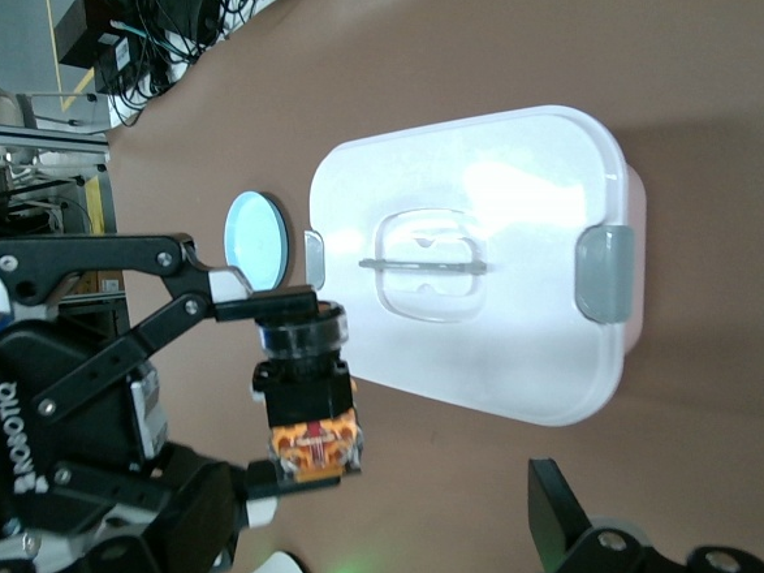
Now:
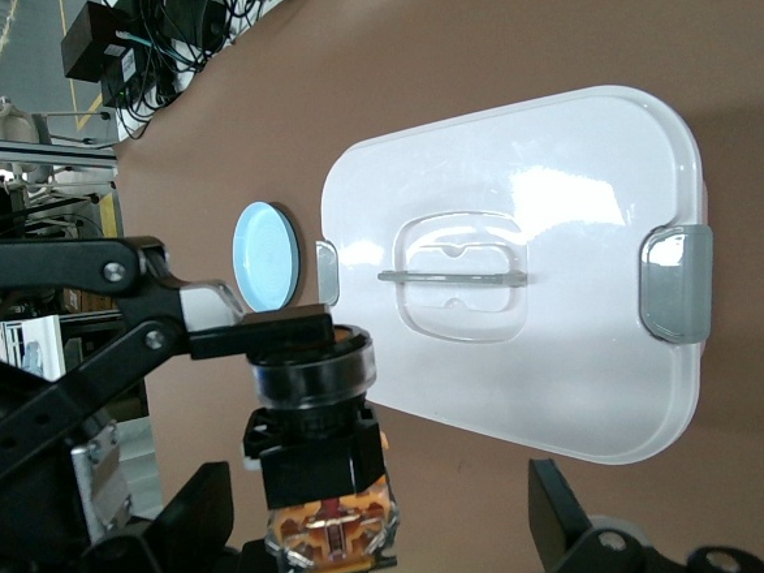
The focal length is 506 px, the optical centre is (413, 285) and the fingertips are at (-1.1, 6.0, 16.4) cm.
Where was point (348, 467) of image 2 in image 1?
[327, 400]
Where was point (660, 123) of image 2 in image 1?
[593, 138]
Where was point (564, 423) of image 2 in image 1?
[510, 391]
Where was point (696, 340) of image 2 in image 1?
[620, 321]
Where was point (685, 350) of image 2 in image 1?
[610, 330]
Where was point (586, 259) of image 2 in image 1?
[534, 252]
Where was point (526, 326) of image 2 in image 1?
[485, 308]
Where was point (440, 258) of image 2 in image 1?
[414, 248]
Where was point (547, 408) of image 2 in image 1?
[498, 378]
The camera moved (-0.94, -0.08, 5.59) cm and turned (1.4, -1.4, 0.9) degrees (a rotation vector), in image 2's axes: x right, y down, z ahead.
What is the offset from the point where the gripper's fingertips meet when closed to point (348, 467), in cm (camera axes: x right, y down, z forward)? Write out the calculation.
In image 1: (327, 400)
Lens distortion: small
With the camera's turn undone = (327, 400) rotated by (-1.4, 1.4, -0.9) degrees = (341, 414)
Shift in y = 414 - 467 = -53 px
Pixels from centre = 414 - 285 = 129 px
Depth = (focal length * move down - pixels from centre * move ahead) / shift = (506 * (-0.08) - 129 * 5.59) / (-53) = (-40.48 - 721.11) / (-53) = -761.59 / (-53) = 14.4 cm
Right of the camera = (x - centre x) * depth / focal length = (348 - 413) * 14.4 / 506 = -1.8 cm
Down from the camera = (y - centre y) * depth / focal length = (467 - 285) * 14.4 / 506 = 5.2 cm
From the fingertips = (right, down, depth) - fingertips = (-1.8, 5.2, 14.4) - (-1.1, 6.0, 16.4) = (-0.7, -0.8, -2.0) cm
Between the fingers? maybe
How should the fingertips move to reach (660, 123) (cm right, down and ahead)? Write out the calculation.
In image 1: (593, 138)
Lens distortion: small
With the camera's turn undone = (593, 138) rotated by (-1.4, 1.4, -0.9) degrees = (604, 147)
Shift in x = 604 - 660 = -56 px
Pixels from centre = 604 - 413 = 191 px
Depth = (focal length * move right - pixels from centre * move ahead) / shift = (506 * (-0.94) - 191 * 5.59) / (-56) = (-475.64 - 1067.69) / (-56) = -1543.33 / (-56) = 27.6 cm
Right of the camera ~ 13.7 cm
Down from the camera ~ -9.0 cm
From the fingertips = (right, down, depth) - fingertips = (13.7, -9.0, 27.6) - (-1.1, 6.0, 16.4) = (14.8, -15.0, 11.2) cm
Between the fingers? no
